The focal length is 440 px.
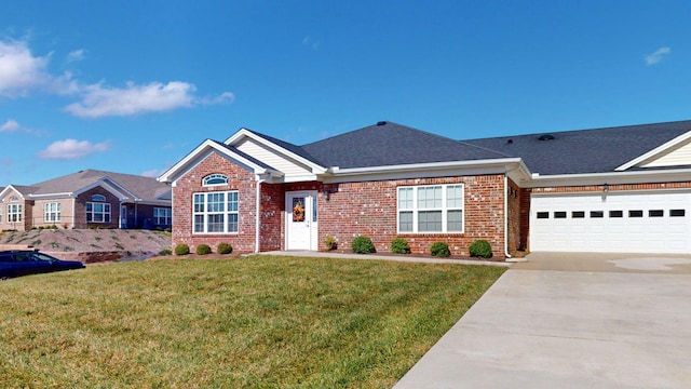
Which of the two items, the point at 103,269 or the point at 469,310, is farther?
the point at 103,269

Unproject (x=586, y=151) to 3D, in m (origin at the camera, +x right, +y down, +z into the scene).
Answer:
(9.93, -1.75, 18.23)

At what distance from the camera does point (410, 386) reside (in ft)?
12.7

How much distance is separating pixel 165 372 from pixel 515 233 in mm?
14069

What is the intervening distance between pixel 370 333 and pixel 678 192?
48.5ft

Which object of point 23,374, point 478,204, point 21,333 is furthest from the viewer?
point 478,204

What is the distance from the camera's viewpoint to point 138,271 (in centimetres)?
1091

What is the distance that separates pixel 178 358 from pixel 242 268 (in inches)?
237

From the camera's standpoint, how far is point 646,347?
4.87 m

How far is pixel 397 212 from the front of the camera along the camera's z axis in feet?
49.4

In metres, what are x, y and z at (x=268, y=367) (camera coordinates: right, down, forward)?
(-0.77, 1.73, 4.43)

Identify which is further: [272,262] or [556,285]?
[272,262]

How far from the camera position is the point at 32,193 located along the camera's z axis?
36.2 metres

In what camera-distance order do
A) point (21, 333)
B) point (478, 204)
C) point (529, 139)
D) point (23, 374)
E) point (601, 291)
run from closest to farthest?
point (23, 374) → point (21, 333) → point (601, 291) → point (478, 204) → point (529, 139)

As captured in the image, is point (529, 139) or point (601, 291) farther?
point (529, 139)

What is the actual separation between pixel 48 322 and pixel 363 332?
4.47m

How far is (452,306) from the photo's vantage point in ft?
23.0

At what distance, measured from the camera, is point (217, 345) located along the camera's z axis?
5.14 meters

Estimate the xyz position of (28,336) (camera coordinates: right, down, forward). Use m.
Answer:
(-4.02, 1.80, 5.62)

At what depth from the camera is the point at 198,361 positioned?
4.64 meters

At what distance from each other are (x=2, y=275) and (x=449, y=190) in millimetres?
13886

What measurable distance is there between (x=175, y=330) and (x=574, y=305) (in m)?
5.96

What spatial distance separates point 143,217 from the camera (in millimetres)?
39625
